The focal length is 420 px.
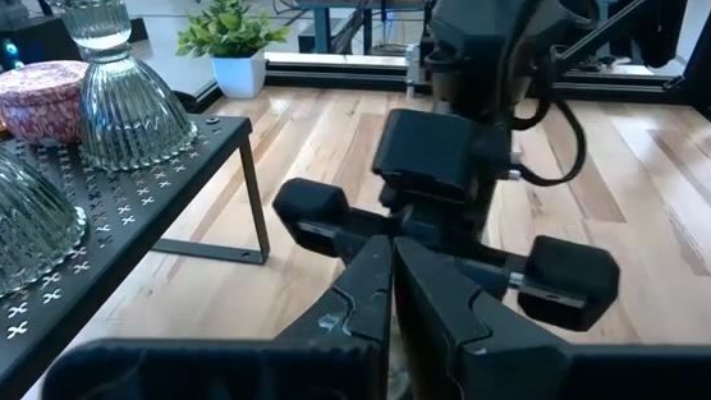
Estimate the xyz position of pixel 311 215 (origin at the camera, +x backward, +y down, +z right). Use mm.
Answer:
(-244, 9, -26)

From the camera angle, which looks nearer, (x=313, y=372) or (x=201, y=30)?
(x=313, y=372)

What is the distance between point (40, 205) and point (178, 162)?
82 millimetres

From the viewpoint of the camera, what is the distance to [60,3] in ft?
0.693

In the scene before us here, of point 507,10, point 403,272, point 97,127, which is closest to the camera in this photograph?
point 403,272

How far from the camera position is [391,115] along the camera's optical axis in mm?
204

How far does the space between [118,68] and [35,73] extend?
78 mm

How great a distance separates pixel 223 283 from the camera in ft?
1.171

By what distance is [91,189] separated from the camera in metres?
0.226

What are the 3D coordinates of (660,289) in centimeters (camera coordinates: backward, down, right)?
(-33.8, 7.3, 25.0)

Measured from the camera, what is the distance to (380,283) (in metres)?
0.078

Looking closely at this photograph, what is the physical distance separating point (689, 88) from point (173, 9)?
5487mm

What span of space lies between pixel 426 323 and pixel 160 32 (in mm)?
5134

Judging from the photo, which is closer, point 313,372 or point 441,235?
point 313,372

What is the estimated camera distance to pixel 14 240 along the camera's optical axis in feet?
0.546

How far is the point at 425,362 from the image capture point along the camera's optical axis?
77mm

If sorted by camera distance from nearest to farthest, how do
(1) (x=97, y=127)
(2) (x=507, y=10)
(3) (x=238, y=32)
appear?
1. (2) (x=507, y=10)
2. (1) (x=97, y=127)
3. (3) (x=238, y=32)

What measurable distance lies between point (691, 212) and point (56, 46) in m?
3.888

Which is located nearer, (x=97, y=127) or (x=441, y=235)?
(x=441, y=235)

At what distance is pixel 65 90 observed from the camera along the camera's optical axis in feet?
0.832

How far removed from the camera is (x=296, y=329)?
0.204 ft

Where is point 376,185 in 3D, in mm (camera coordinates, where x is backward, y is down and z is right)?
(-474, -16, 24)

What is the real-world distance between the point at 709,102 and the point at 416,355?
2.471 feet
